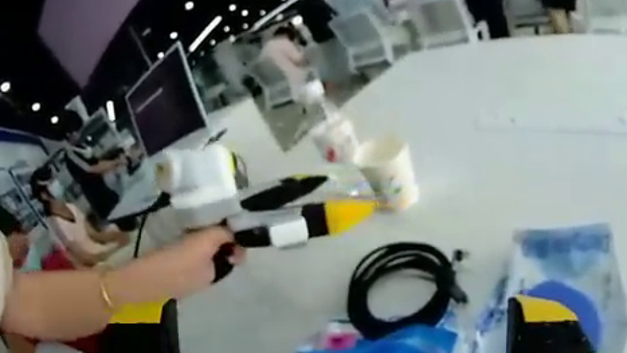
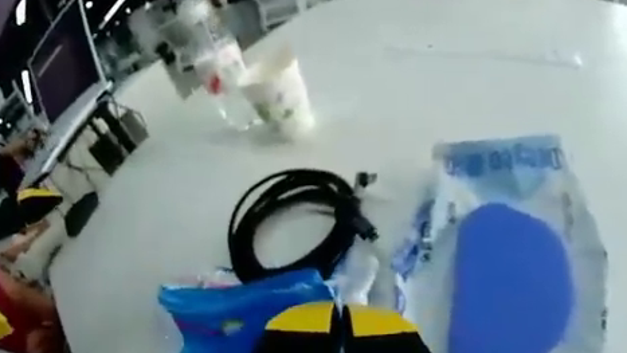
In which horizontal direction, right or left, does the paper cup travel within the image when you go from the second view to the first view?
Right.
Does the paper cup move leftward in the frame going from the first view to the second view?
Yes.
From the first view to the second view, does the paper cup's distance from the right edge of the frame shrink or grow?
Grow.
